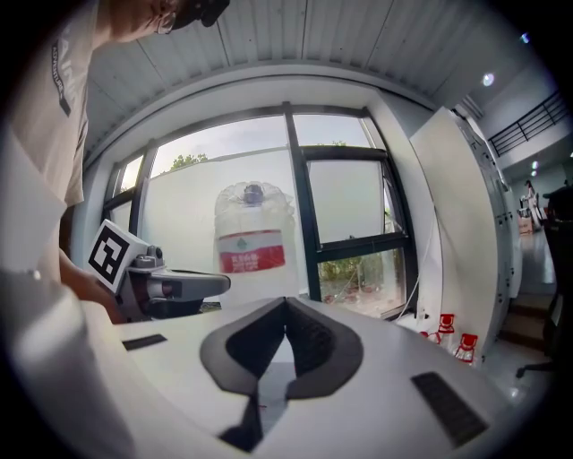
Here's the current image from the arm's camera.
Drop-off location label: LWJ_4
(1) Relative to the camera, is the bottle at pixel [253, 238] farther off than the surface at [344, 207]?
Solution: No.
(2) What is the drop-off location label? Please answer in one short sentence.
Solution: The drop-off location label is LWJ_4.
(3) I'd like to know the distance between the surface at [323, 169] and the surface at [259, 192]. Measure in cm. A rough figure will do. Leave out the unit.
Solution: 90
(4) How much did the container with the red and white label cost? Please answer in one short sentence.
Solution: The photo doesn't show what it cost, so I can't tell.
(5) For my depth test, please say which of the surface at [362, 202] and the surface at [223, 252] is the farther object.
Solution: surface at [362, 202]
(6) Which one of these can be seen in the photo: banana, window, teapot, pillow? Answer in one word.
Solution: Window
(7) How far are the bottle at pixel [253, 238] and the surface at [223, 252] from each other, in cm? A rough figure will do. Leave out the unit.
Solution: 10
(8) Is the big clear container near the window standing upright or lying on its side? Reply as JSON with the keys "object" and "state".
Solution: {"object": "clear container", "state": "upright"}
